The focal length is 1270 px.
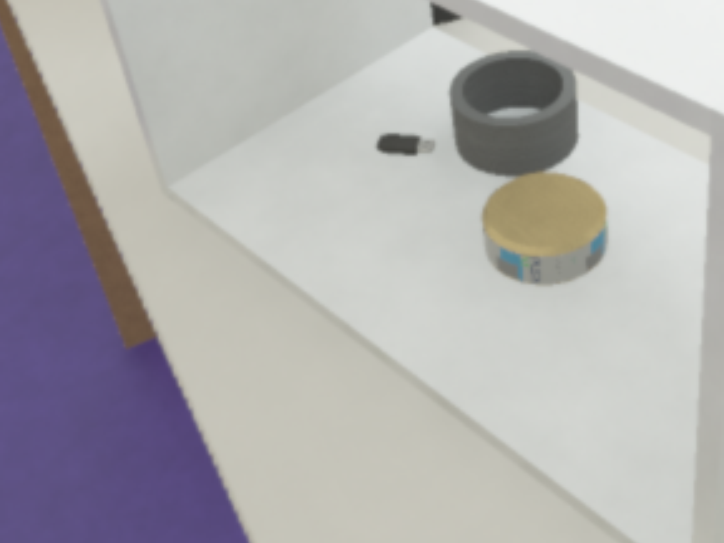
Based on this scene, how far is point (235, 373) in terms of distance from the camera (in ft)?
2.795

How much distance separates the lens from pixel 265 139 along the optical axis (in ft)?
3.325

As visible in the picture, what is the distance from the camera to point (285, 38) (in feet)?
3.258

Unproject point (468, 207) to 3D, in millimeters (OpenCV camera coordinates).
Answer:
(78, -47, 919)

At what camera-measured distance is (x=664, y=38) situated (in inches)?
19.54

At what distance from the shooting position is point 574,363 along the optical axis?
2.614 ft

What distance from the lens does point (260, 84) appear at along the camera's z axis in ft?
3.275

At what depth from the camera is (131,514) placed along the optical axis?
6.427 ft

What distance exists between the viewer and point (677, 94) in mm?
471

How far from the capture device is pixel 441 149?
972 mm
